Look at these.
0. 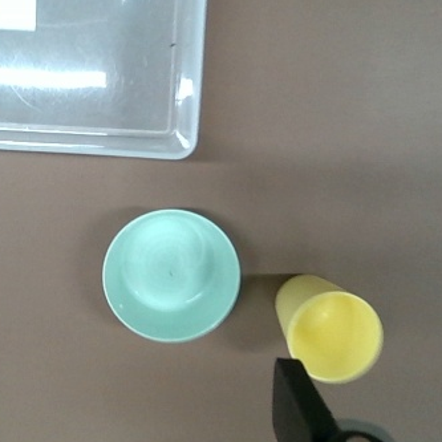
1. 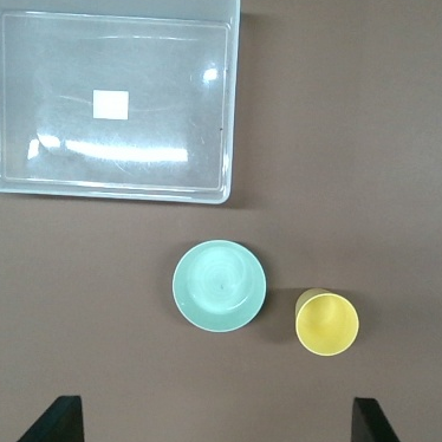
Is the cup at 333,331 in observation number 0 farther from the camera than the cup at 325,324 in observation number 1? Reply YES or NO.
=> NO
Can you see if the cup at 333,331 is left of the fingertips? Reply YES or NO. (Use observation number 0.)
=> NO
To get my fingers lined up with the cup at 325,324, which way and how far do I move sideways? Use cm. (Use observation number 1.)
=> right 11.3 centimetres
